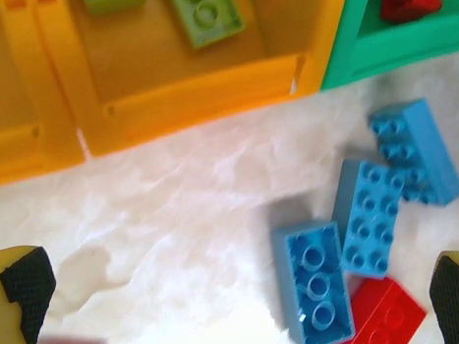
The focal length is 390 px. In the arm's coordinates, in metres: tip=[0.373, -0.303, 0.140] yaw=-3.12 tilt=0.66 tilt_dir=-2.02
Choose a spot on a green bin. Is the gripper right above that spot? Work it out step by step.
Green bin: at (421, 50)
Where the gripper would land: (164, 215)
Gap right in the image ≈ 0.139 m
Gap up in the image ≈ 0.096 m
Image right, in the arm's axes = (cos(yaw), sin(yaw)) = (cos(-3.12), sin(-3.12)) = (-1.000, -0.022)
Image up, in the arm's axes = (-sin(yaw), cos(yaw)) = (0.022, -1.000)
Move = gap right × image right + gap up × image up = 0.139 × (-1.000, -0.022) + 0.096 × (0.022, -1.000) = (-0.137, -0.099) m
Target = tip + move = (0.373, -0.303) + (-0.137, -0.099) = (0.236, -0.402) m
Distance to move = √((-0.137)² + (-0.099)²) = 0.169 m
Lined up (within 0.02 m)? 0.169 ≥ 0.02, so no
